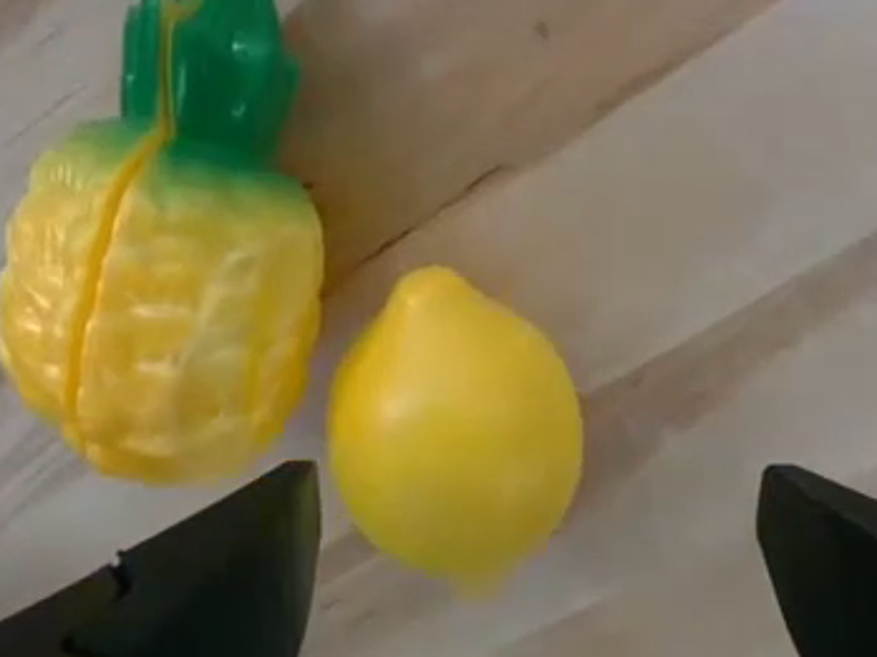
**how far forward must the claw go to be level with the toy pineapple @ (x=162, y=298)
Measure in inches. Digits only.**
1.2

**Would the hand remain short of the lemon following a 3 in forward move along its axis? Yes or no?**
no

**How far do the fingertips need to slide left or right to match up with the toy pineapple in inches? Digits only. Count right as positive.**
-2.3

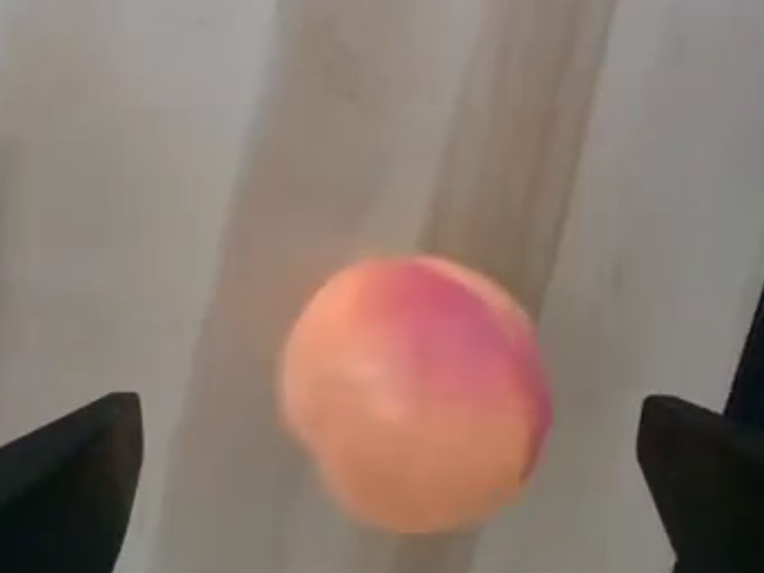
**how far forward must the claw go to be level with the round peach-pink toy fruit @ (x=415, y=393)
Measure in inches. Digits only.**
1.5

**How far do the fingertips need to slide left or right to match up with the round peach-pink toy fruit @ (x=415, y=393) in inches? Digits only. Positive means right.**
0.3

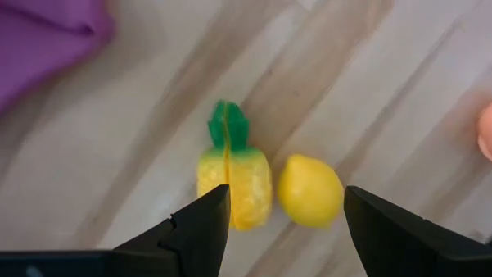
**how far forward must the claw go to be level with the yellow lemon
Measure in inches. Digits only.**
3.3

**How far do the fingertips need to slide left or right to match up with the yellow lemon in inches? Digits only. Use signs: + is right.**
1.0

